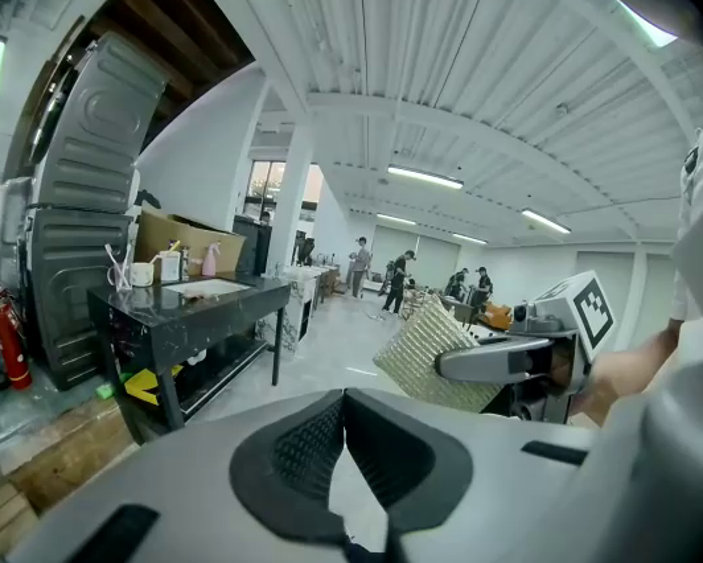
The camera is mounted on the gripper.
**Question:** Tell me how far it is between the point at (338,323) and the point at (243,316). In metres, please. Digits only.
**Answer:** 2.55

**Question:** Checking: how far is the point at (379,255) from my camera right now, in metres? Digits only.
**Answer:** 5.22

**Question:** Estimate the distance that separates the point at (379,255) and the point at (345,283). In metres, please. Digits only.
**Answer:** 1.16

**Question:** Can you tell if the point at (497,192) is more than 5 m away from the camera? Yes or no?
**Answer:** no

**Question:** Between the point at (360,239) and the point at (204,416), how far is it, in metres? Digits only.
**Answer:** 4.64

